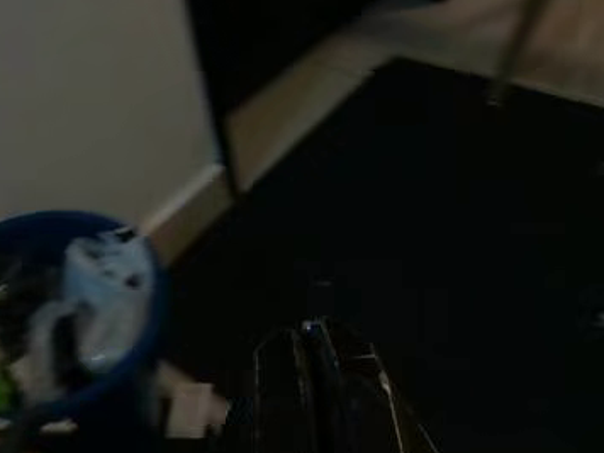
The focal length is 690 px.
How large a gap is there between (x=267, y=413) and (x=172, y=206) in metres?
1.03

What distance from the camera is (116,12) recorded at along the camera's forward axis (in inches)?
34.34

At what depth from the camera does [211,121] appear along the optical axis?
43.36 inches

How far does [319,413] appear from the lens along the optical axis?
79 millimetres

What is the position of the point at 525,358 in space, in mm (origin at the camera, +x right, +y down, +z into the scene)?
(297, 177, 937)

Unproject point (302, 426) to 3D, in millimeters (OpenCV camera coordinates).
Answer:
(0, 23, 78)

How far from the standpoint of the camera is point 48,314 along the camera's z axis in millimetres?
737

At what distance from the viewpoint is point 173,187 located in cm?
108.9

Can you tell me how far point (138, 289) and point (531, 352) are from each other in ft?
1.76

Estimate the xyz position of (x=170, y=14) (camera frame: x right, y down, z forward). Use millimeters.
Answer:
(-179, -288, 948)

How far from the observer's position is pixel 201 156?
3.672 ft

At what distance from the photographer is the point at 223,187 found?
46.42 inches

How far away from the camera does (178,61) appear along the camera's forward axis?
0.99m

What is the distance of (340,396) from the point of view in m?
0.08

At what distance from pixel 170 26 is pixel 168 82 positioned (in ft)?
0.26
